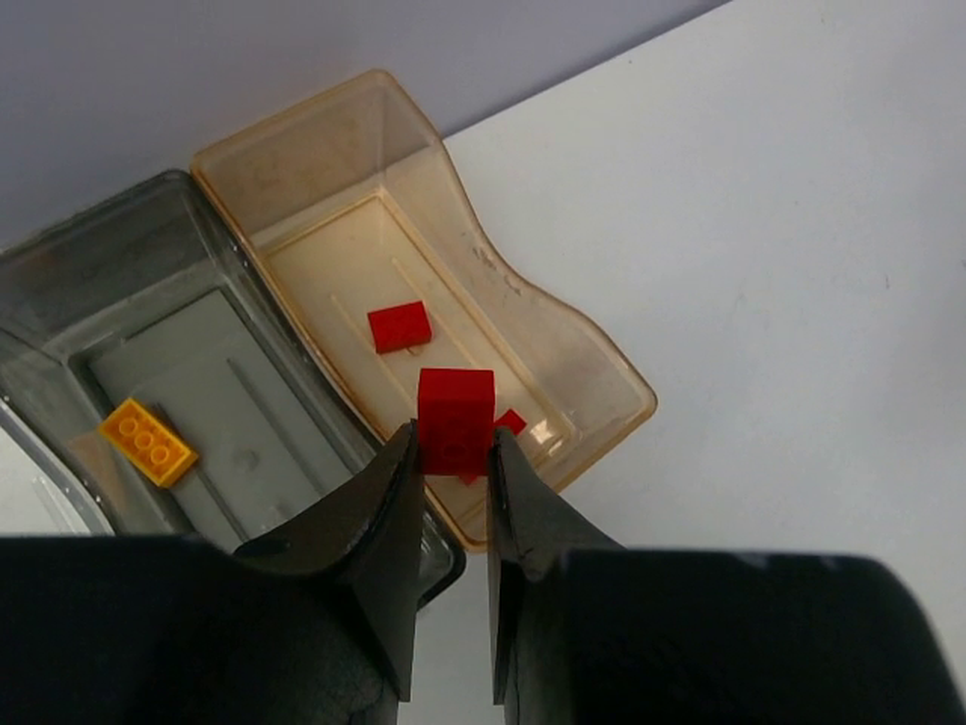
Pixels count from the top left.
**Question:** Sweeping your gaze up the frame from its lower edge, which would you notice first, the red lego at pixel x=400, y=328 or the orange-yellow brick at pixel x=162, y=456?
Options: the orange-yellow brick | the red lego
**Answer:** the orange-yellow brick

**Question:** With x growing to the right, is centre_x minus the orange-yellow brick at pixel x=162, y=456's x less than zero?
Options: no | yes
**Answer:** no

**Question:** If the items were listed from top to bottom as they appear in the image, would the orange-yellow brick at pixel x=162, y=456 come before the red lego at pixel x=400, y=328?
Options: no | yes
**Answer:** no

